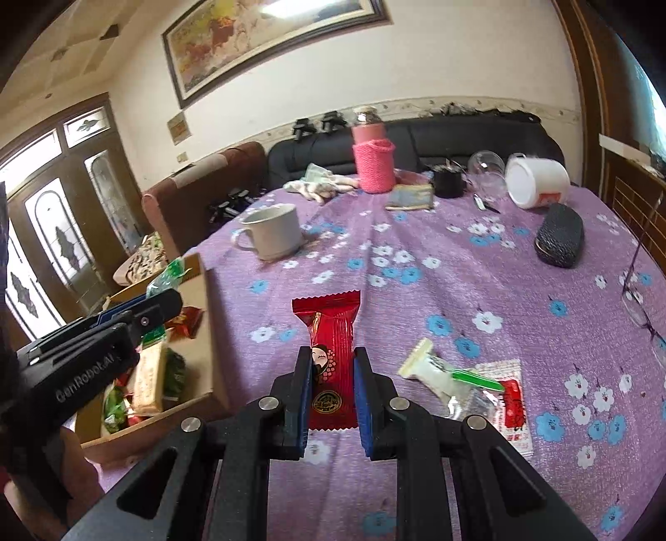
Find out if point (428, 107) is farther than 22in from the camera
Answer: yes
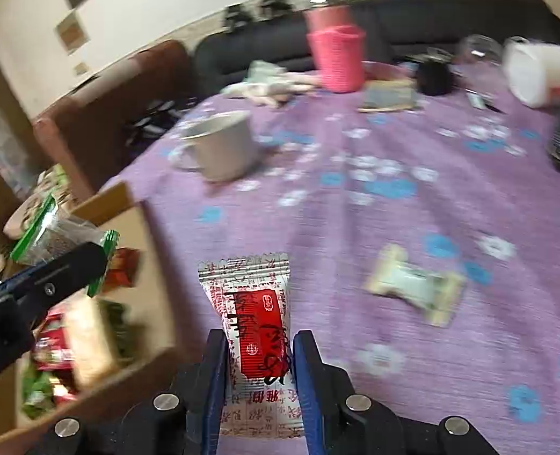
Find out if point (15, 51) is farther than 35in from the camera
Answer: yes
